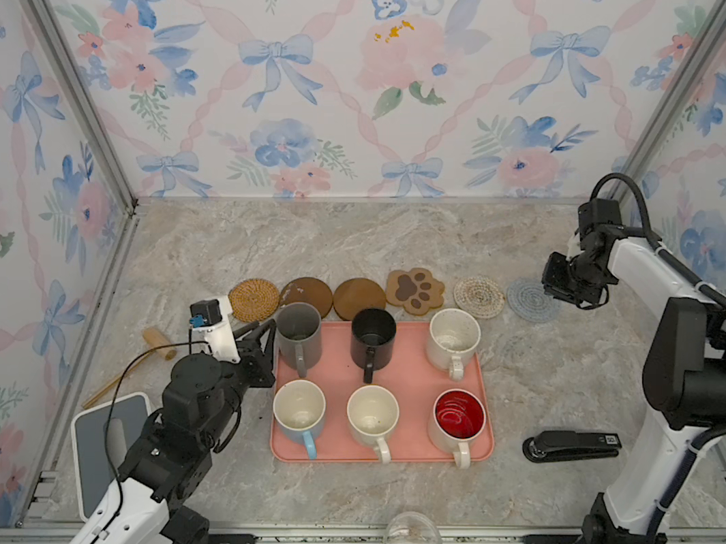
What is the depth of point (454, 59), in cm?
99.2
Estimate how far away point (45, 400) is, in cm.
93.6
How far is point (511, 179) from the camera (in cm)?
122.1
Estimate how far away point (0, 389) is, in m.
0.801
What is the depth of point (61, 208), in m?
0.990
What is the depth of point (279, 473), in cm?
83.8
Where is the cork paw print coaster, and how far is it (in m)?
(416, 291), 1.062 m
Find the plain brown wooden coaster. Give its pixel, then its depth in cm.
(351, 296), 105.0 cm
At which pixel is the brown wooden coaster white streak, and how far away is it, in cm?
(309, 291), 105.8 cm
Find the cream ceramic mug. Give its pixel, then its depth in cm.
(373, 412), 88.4 cm
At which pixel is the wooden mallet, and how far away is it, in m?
(153, 339), 0.977 m
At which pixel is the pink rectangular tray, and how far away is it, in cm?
(412, 377), 94.4 cm
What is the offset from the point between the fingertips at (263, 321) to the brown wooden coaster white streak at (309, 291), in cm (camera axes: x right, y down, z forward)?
5.3, -2.7, 27.8
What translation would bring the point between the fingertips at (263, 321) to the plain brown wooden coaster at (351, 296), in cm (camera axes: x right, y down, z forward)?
13.9, -1.6, 26.9
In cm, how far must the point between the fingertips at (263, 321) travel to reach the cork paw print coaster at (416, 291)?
39.5
